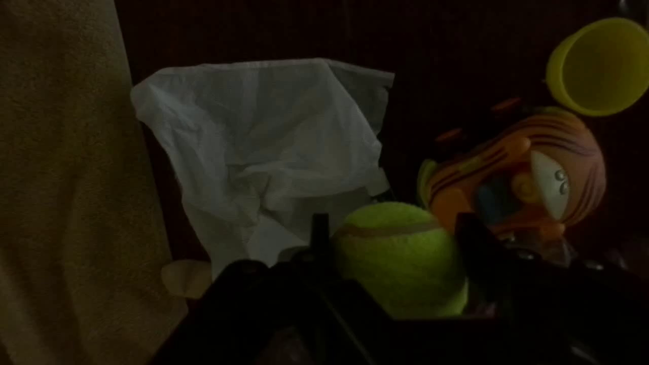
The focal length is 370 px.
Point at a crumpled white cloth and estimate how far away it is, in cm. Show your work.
Pixel: (274, 137)
Opposite edges: (179, 184), (392, 82)
Size in the image = sqrt((392 - 179)^2 + (184 - 82)^2) = 236 px
Physical size: about 18.1 cm
Depth = focal length * physical size / size in the image = 370 * 18.1 / 236 = 28.4 cm
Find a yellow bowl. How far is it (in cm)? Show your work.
Pixel: (599, 69)
Opposite edges: (596, 21), (596, 116)
Size in the image = 116 - 21 = 95 px
Physical size: about 6.1 cm
Depth = focal length * physical size / size in the image = 370 * 6.1 / 95 = 23.8 cm
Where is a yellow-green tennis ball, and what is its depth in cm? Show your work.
Pixel: (398, 261)
Opposite edges: (350, 214), (463, 309)
Size in the image = sqrt((463 - 350)^2 + (309 - 214)^2) = 148 px
Physical size: about 5.8 cm
Depth = focal length * physical size / size in the image = 370 * 5.8 / 148 = 14.5 cm
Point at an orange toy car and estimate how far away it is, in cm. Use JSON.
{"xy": [517, 174], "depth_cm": 23.5}
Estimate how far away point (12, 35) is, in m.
0.282
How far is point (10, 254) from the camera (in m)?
0.320
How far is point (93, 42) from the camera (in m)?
0.283
